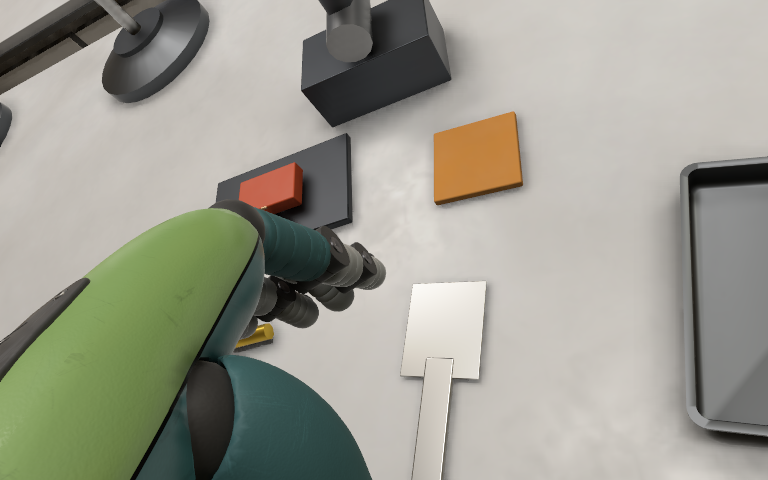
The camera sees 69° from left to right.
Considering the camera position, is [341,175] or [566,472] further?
[341,175]

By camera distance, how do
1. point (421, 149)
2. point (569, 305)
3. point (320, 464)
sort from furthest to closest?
point (421, 149) > point (569, 305) > point (320, 464)

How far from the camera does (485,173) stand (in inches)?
24.20

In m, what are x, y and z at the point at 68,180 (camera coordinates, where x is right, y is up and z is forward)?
(-0.602, 0.113, 1.062)

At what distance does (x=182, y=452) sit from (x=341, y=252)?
0.105 m

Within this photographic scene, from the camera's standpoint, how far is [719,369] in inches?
17.12

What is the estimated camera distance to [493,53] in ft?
2.323

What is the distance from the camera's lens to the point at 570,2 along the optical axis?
68.9 cm

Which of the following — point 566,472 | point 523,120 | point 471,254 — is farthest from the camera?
point 523,120

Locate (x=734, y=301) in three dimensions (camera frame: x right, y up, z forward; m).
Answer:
(0.284, -0.050, 0.452)

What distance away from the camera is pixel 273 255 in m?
0.150

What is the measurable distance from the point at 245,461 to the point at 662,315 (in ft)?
1.522

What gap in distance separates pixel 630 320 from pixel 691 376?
7.6 cm

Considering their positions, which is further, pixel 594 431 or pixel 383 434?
pixel 383 434

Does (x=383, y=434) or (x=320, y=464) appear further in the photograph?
(x=383, y=434)

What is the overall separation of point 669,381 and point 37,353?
0.472 m

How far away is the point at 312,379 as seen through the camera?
604 millimetres

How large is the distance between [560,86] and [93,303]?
62.5 centimetres

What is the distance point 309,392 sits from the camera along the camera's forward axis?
10.6cm

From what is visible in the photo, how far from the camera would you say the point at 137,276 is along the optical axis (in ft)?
0.334

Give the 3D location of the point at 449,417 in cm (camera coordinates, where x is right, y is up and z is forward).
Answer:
(6.0, -16.4, 51.4)

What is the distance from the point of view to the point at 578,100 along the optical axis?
61.6cm

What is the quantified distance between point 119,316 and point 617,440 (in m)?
0.449
